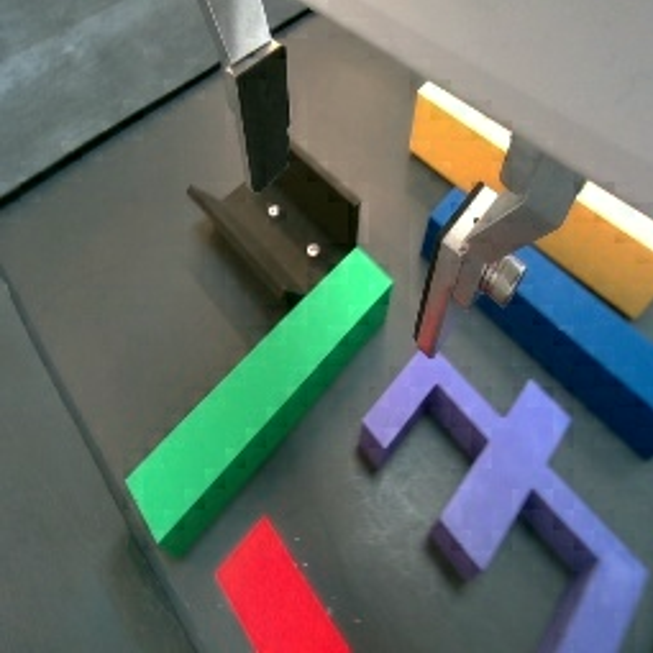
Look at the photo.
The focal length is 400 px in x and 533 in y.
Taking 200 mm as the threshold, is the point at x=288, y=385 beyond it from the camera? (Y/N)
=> Y.
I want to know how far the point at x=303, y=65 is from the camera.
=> 48.1 cm.
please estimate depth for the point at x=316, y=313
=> I'd estimate 28.3 cm.
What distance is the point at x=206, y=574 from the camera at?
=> 24.4 cm from the camera.
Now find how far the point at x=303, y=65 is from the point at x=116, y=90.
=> roughly 21.1 cm
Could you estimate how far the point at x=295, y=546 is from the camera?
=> About 25.2 cm from the camera.
